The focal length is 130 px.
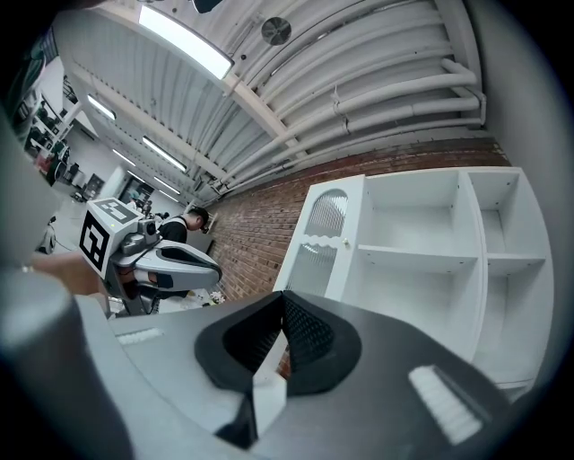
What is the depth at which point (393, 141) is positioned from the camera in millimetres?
790

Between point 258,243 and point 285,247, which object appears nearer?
point 285,247

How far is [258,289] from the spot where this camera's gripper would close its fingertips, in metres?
1.120

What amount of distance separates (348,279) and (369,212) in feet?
1.189

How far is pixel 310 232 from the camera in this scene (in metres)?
0.607

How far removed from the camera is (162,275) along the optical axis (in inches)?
5.26

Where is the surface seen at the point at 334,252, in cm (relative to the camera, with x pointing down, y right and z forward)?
(9.5, 19.0, 48.2)

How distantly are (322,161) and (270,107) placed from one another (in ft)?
2.843

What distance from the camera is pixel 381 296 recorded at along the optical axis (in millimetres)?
474

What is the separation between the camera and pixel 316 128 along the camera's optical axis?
1.048 metres

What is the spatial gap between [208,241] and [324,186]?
232.8cm

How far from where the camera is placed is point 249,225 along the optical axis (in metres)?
1.735

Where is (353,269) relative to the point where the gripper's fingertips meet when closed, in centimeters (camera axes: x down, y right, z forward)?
(9.5, 25.0, 32.3)

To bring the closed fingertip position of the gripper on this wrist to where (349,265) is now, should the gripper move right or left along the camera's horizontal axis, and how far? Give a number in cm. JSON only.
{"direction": "right", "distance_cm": 22.1}

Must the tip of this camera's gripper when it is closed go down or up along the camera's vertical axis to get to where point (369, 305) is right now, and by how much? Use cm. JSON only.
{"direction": "down", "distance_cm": 28.7}

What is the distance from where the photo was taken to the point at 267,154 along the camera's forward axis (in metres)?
1.487

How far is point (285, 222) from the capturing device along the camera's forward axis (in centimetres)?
127.7

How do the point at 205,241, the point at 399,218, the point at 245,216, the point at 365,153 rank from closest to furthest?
the point at 399,218, the point at 365,153, the point at 245,216, the point at 205,241

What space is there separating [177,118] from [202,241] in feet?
7.567

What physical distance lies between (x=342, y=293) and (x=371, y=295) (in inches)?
10.16

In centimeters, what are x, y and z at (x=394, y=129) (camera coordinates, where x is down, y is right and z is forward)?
(-69.8, 79.4, 69.4)

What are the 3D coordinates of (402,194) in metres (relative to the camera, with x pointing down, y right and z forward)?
(-0.149, 0.542, 0.499)

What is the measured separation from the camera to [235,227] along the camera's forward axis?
2.018 m

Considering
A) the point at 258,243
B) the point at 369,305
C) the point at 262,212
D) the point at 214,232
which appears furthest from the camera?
the point at 214,232

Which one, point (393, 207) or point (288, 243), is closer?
point (393, 207)

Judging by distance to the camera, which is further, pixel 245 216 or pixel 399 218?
pixel 245 216

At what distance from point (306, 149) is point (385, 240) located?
1065 millimetres
